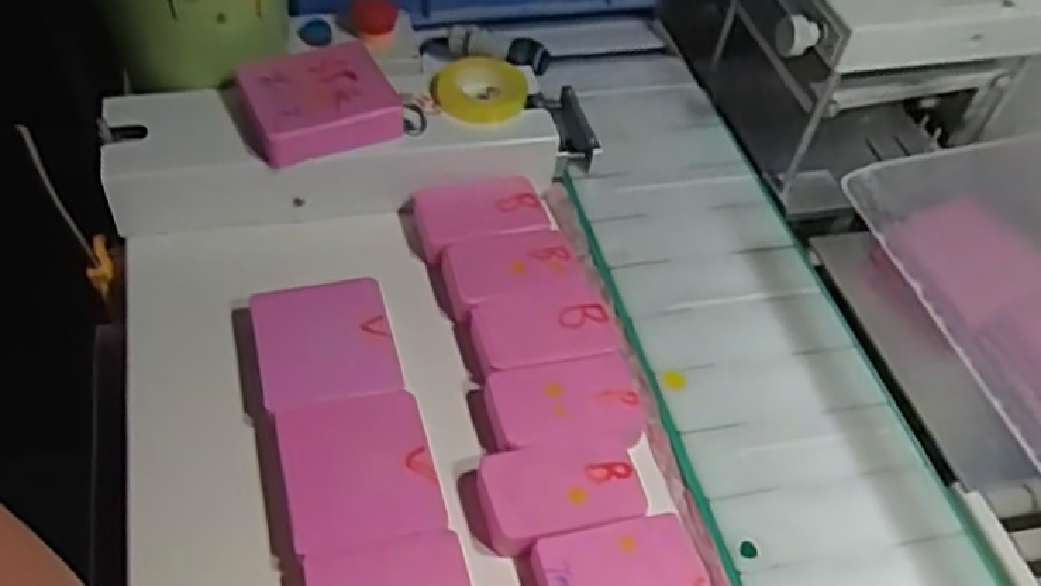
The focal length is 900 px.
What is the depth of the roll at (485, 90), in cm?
52.6
